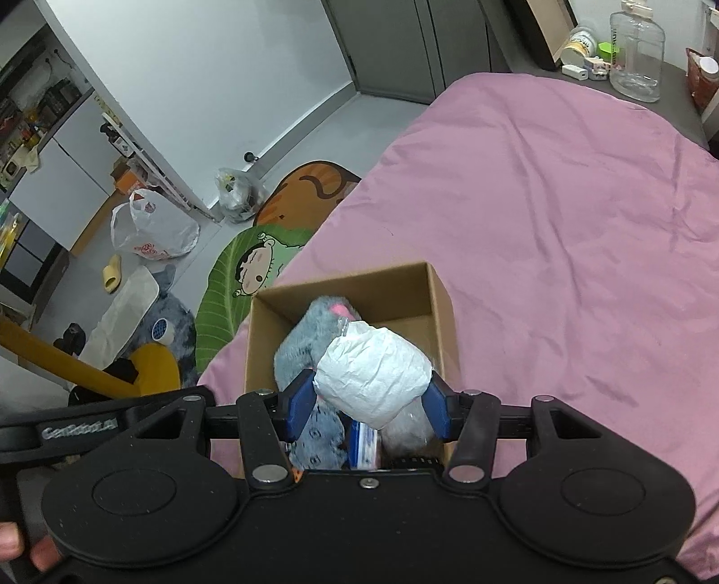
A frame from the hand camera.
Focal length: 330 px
Q: Is the camera more than 0.066 meters away from the white packet located at (374, 373)? Yes or no?
A: yes
Q: Range to point (267, 79)? (Unit: meters)
A: approx. 1.067 meters
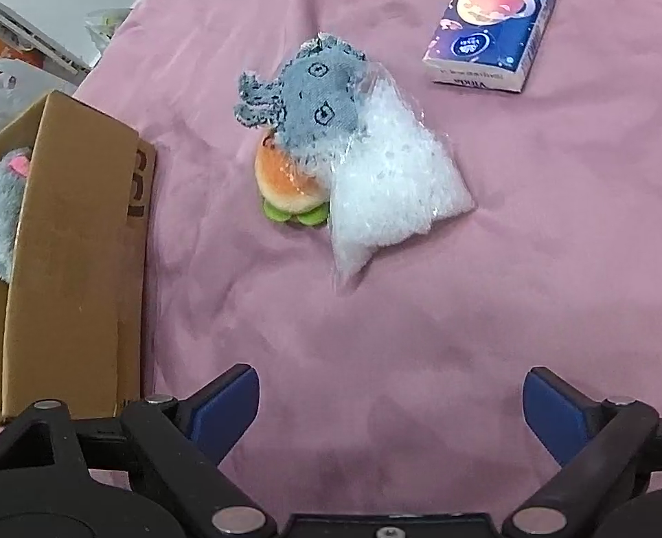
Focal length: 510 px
Q: Is the camera more than 0.12 meters away from the burger plush located at (287, 192)? Yes or no?
A: yes
Q: Range to the grey knitted toy located at (307, 99)? (Unit: meters)
A: approx. 0.231 meters
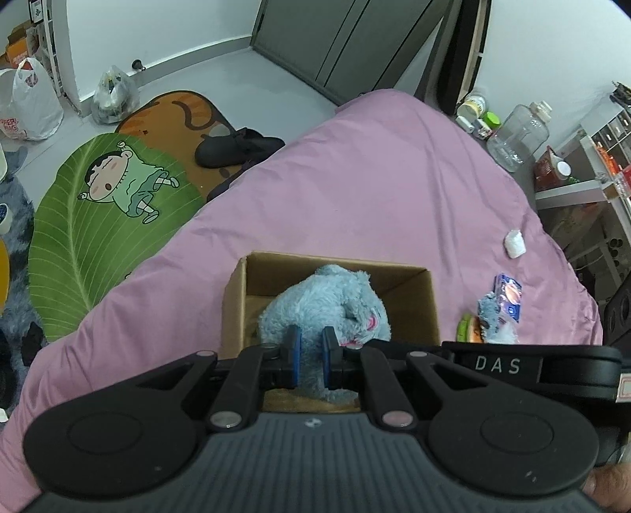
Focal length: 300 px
Q: Is the camera more than 0.5 meters away from point (349, 180)? Yes or no?
A: no
Q: Range to the blue plush toy located at (323, 306)? (Unit: meters)
A: approx. 0.165 meters
